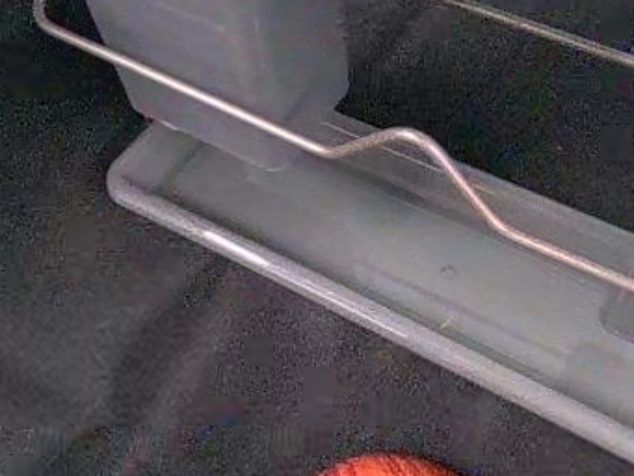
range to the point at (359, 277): 23.6 centimetres
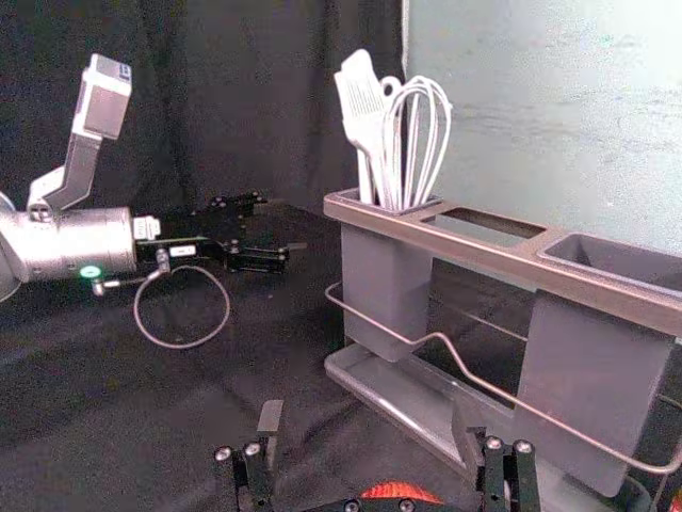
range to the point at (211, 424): 32.3 centimetres
